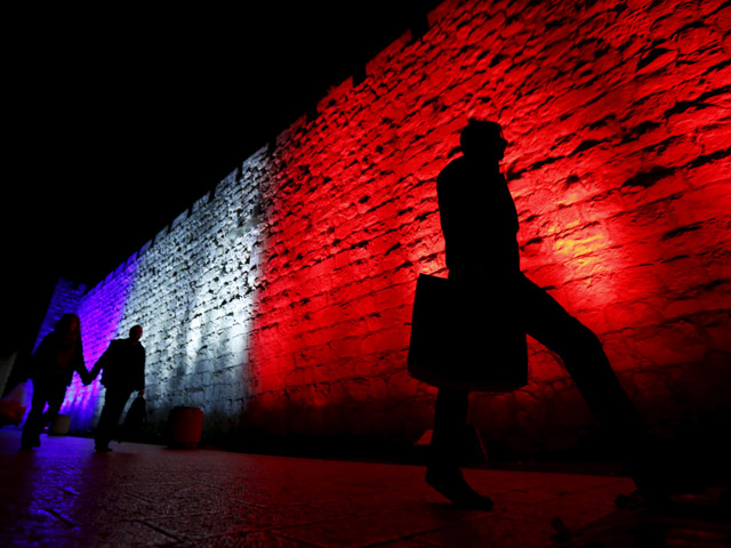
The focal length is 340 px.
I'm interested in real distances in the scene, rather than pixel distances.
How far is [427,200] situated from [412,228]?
33 cm

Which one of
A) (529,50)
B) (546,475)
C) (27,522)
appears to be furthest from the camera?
(529,50)

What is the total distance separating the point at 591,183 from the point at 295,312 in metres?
3.45

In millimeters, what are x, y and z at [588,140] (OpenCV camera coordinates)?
(1777, -1059, 2684)

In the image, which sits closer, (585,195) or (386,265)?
(585,195)

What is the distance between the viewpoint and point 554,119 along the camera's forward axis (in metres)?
2.88

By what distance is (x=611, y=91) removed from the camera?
104 inches

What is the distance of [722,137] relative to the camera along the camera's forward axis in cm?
218

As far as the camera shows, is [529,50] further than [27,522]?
Yes

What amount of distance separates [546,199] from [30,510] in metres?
3.34

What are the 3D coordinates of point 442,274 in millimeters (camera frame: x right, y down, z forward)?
(715, 5, 3129)

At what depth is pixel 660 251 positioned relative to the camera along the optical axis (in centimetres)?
224

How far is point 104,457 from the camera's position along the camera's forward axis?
2.94 metres

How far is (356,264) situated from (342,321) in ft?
2.22

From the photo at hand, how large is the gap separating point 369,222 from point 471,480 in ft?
9.02

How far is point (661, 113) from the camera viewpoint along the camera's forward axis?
2.41 m

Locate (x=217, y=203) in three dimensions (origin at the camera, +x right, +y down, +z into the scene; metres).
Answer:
(-2.96, -1.40, 6.74)

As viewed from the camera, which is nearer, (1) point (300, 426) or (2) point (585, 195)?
(2) point (585, 195)

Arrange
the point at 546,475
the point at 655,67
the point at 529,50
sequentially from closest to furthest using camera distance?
the point at 546,475 < the point at 655,67 < the point at 529,50

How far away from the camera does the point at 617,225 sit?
2432 mm

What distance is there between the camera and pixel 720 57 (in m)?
2.29

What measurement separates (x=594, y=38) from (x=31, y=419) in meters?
6.35

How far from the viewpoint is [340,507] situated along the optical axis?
122cm
